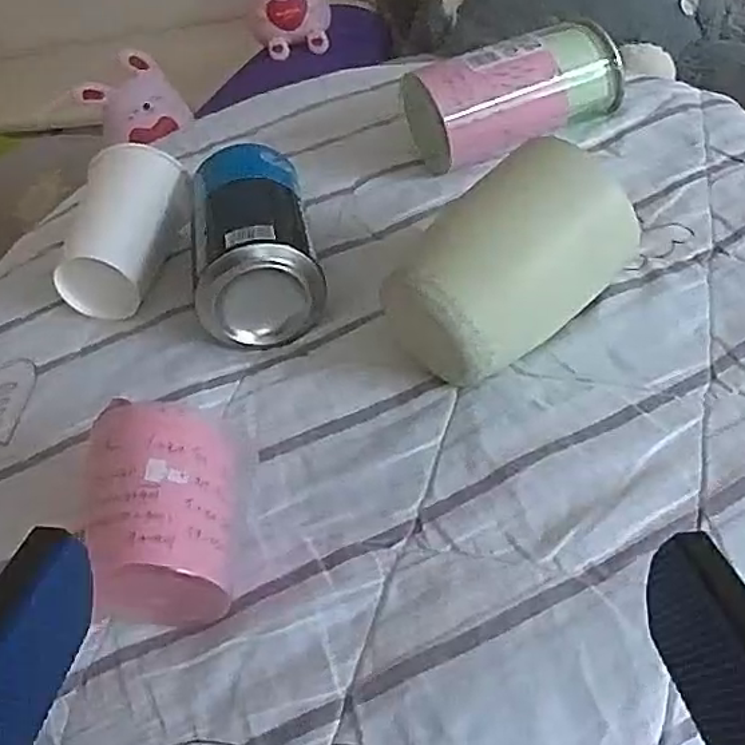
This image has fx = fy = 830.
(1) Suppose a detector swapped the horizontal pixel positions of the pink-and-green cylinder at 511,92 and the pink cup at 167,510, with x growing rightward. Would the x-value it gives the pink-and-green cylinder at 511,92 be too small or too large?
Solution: Too small.
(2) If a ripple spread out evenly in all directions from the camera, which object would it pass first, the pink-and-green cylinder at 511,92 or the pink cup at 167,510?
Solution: The pink cup.
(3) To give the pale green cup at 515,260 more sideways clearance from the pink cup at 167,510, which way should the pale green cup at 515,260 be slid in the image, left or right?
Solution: Right.
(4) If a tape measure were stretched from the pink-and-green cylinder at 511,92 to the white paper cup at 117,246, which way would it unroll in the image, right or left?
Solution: Left.
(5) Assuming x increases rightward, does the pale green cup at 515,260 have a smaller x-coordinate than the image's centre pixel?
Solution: No.
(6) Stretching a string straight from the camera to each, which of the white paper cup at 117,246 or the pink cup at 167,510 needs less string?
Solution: The pink cup.
